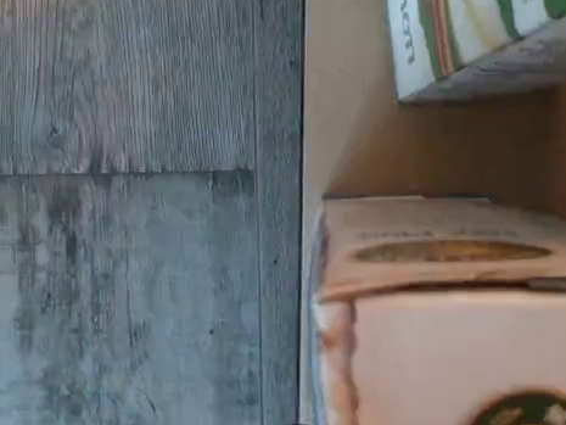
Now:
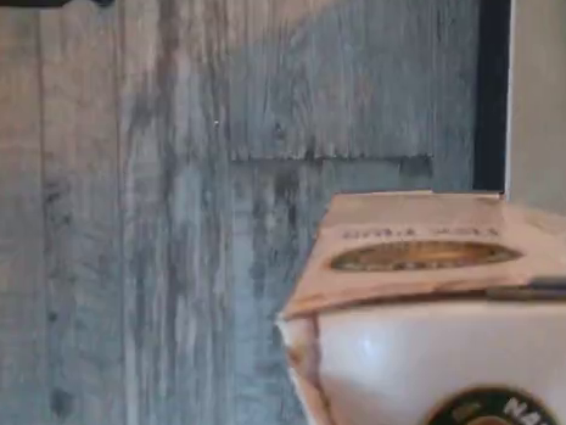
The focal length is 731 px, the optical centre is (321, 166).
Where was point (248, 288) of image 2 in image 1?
[12, 341]
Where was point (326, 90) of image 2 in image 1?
[117, 85]
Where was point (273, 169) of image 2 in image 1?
[46, 187]
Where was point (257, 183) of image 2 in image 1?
[25, 204]
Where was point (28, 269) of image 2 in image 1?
out of view
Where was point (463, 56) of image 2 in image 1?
[294, 41]
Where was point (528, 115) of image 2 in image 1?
[329, 107]
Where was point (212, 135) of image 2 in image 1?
out of view
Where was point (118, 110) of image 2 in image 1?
out of view
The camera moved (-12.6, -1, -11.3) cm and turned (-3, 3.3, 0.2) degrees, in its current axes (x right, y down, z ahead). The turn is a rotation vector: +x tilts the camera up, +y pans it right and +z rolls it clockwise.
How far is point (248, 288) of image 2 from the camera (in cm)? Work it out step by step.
Same point in image 1: (12, 341)
Lens distortion: small
Corrected for the turn = (12, 341) rotated by (3, -3.3, -0.2) degrees = (-35, 306)
Shift in x = -35 - 248 = -283 px
Pixels from centre = -35 - 321 = -356 px
Depth = (focal length * move right - pixels from centre * move ahead) / shift = (731 * (-12.6) - (-356) * (-11.3)) / (-283) = (-9210.6 - 4022.8) / (-283) = -13233.4 / (-283) = 46.8 cm
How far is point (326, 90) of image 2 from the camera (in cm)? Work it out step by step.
Same point in image 1: (117, 85)
Lens distortion: small
Corrected for the turn = (117, 85) rotated by (3, -3.3, -0.2) degrees = (69, 45)
Shift in x = 69 - 326 = -257 px
Pixels from centre = 69 - 321 = -252 px
Depth = (focal length * move right - pixels from centre * move ahead) / shift = (731 * (-12.6) - (-252) * (-11.3)) / (-257) = (-9210.6 - 2847.6) / (-257) = -12058.2 / (-257) = 46.9 cm
